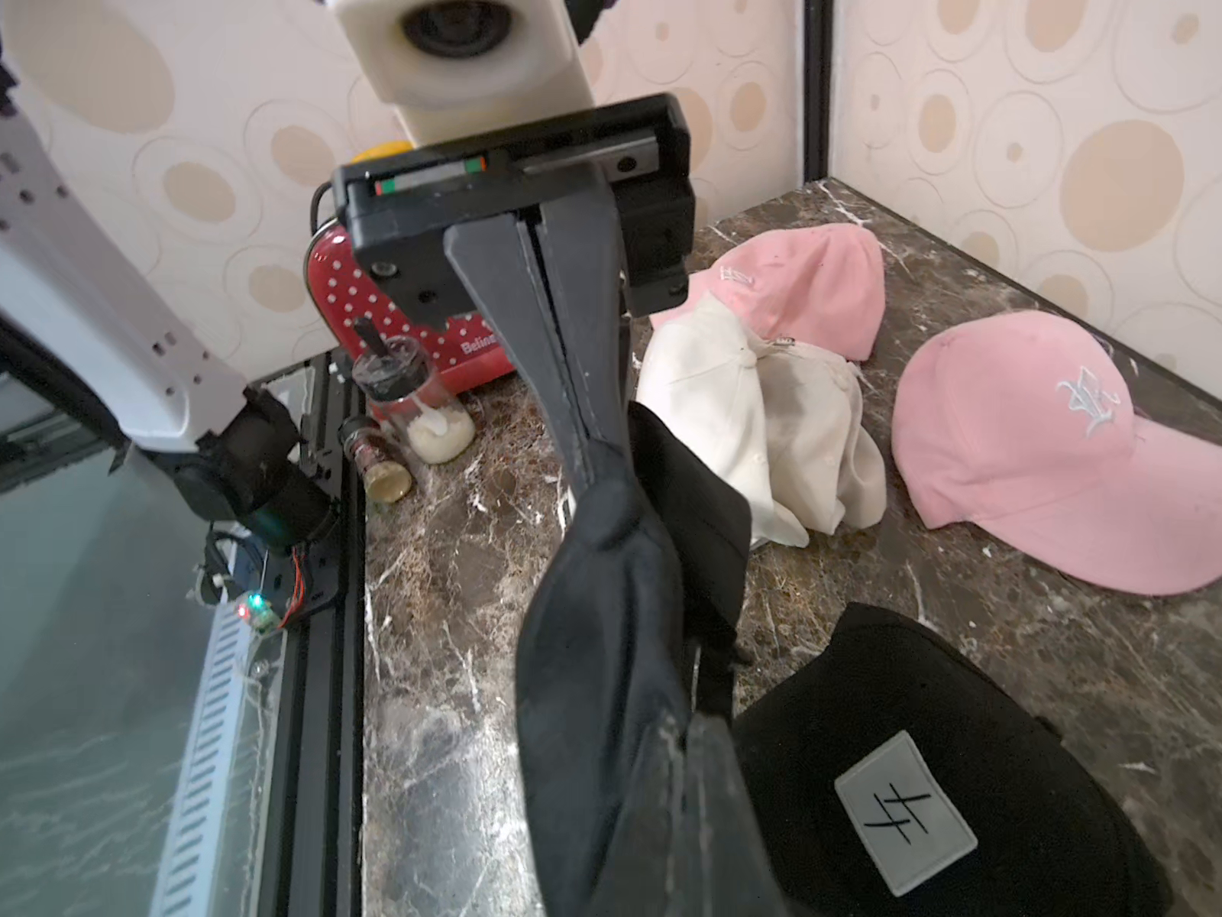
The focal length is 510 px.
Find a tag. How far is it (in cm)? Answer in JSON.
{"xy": [914, 832], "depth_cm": 23.8}
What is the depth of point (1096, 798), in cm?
22.8
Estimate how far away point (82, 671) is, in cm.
44.5
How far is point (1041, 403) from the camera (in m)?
0.35
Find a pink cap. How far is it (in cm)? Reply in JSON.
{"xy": [1026, 450], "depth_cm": 35.4}
